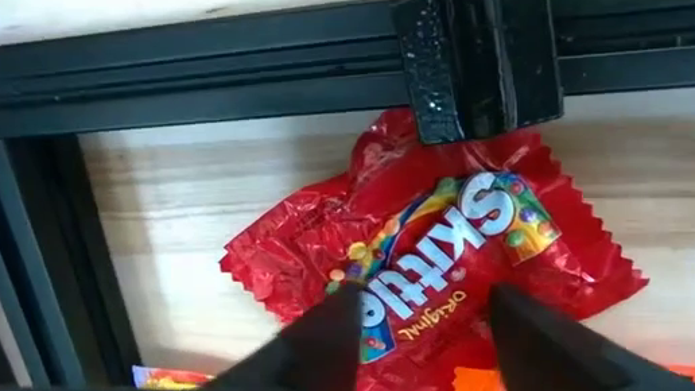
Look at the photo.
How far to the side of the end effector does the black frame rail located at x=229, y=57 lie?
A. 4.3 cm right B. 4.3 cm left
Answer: B
